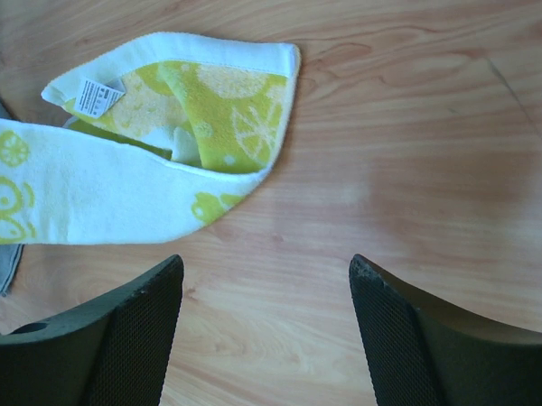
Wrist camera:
[request] Left or right: where is the small white tag at (96, 98) relative to the jaws? Answer in a sentence.
[reply] Pretty sure it's left.
[request] Tell me how far into the scene the small white tag at (96, 98) sits, measured from the camera. In inches, please. Tell me briefly.
[reply] Around 11.1 in.
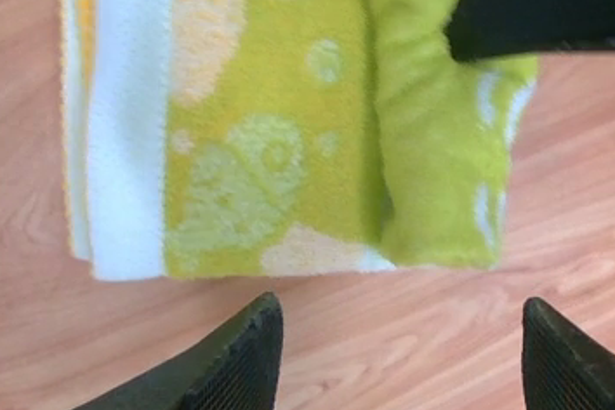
[request] Left or right: where is the towel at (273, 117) relative to the jaws? Answer in a sentence.
[reply] Pretty sure it's left.
[request] Tell me how far into the scene the towel sits, measured from the camera. In inches, please. Tell me briefly.
[reply] Around 7.7 in.
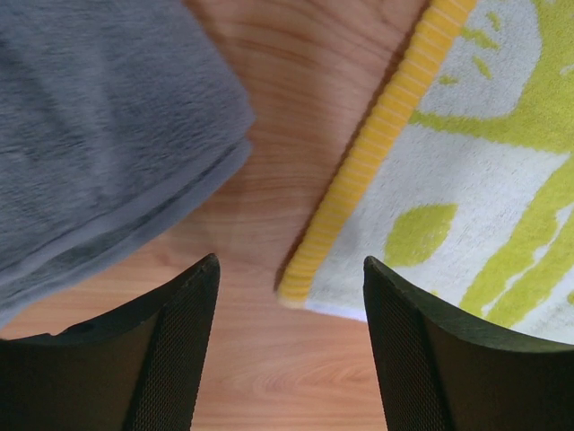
[request] Left or right: where is the grey towel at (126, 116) relative to the jaws? Answer in a sentence.
[reply] Pretty sure it's left.
[request] Tell me how far into the scene the grey towel sits, measured from the camera. In inches, please. Tell me briefly.
[reply] Around 3.7 in.
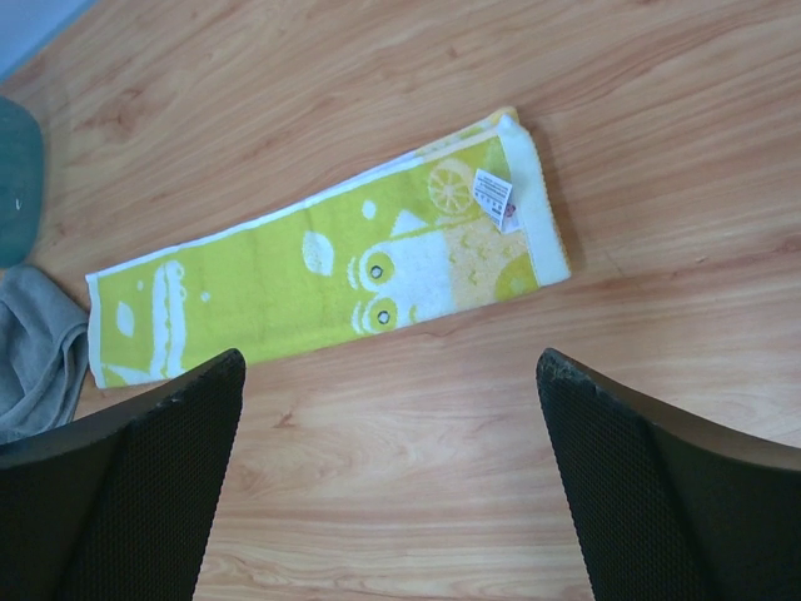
[request] Left or right: where is the small white tag at (491, 190) relative to the jaws? Answer in a sentence.
[reply] Pretty sure it's right.
[request] Tell me how far into the scene the cloth at (393, 249) sits, measured from the camera. In inches, please. Tell me briefly.
[reply] Around 13.9 in.
